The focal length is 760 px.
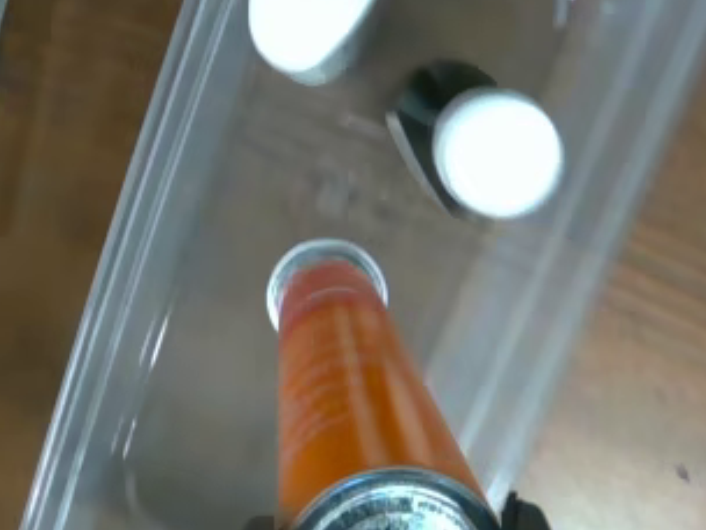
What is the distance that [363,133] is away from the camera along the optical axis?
0.30 meters

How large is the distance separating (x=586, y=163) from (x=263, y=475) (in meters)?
0.19

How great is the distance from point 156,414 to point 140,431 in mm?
11

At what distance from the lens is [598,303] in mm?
319

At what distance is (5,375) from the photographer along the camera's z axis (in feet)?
1.04

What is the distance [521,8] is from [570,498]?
0.21 meters

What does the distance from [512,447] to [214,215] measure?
0.533 ft

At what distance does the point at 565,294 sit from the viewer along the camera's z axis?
0.32m

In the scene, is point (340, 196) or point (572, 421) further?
point (572, 421)

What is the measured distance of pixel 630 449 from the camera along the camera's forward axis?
0.33m

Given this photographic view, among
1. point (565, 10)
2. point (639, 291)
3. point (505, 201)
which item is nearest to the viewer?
point (505, 201)

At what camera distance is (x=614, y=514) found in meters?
0.34

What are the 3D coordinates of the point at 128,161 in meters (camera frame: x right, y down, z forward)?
(-0.090, -0.042, 0.303)

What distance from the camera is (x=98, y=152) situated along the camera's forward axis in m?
0.30

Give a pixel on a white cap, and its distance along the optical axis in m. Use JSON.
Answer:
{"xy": [488, 145], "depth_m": 0.187}

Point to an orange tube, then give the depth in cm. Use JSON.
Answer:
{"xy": [344, 389], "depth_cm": 11.3}

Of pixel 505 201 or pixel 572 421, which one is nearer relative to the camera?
pixel 505 201

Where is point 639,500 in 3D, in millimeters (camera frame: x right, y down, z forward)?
(128, 106, 336)

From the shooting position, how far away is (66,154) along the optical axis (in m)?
0.30
